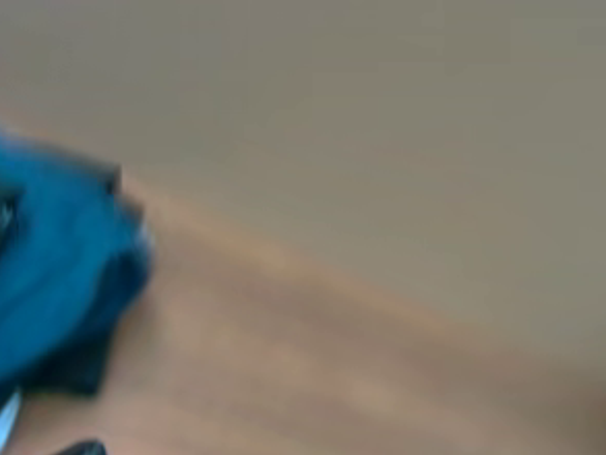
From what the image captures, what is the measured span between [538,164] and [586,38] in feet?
0.463

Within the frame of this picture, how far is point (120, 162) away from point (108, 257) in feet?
0.733

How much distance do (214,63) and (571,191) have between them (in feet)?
1.222

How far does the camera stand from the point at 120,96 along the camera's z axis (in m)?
0.690

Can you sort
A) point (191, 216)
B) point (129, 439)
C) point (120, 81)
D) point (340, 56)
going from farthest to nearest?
point (191, 216)
point (120, 81)
point (340, 56)
point (129, 439)

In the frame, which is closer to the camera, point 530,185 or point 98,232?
point 98,232

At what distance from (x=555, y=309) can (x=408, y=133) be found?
12.15 inches

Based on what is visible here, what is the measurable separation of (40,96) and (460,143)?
1.332ft

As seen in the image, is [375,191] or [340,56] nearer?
[340,56]

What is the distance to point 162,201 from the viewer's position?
753 mm

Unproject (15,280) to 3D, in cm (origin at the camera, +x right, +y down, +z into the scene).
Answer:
(-19.6, 3.7, 52.1)

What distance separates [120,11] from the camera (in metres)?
0.629

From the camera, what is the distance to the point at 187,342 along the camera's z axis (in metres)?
0.645

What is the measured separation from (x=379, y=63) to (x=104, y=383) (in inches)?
14.07

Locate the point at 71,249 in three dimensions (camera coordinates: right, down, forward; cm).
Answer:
(-16.9, 1.7, 55.2)

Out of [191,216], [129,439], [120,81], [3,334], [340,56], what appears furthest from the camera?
[191,216]

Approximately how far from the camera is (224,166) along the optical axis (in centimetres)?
72.6

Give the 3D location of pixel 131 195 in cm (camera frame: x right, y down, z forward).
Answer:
(-16.9, -3.3, 74.0)

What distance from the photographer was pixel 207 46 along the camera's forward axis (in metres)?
0.635

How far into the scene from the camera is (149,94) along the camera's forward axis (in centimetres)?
68.1

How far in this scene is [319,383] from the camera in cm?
67.1

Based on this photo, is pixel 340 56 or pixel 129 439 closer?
pixel 129 439

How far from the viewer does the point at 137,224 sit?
1.986ft
